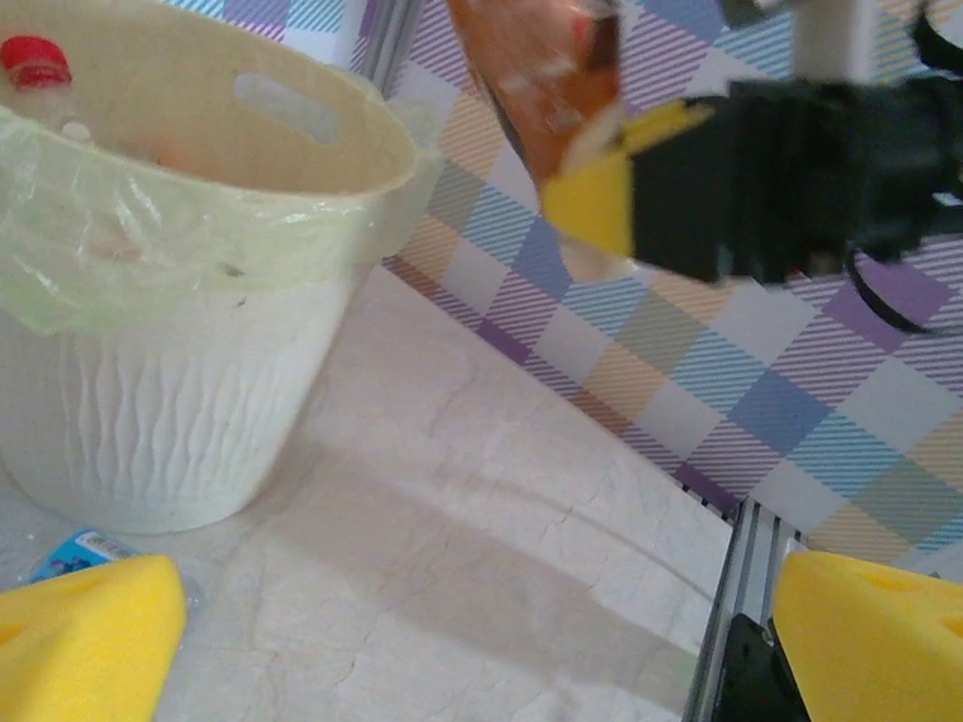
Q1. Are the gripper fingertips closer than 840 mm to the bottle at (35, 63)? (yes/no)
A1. Yes.

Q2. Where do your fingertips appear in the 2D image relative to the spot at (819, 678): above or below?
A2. Above.

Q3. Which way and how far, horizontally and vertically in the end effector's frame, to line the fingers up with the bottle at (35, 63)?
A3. Left 261 mm, up 80 mm.

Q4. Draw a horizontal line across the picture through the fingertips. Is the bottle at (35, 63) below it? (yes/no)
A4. No.

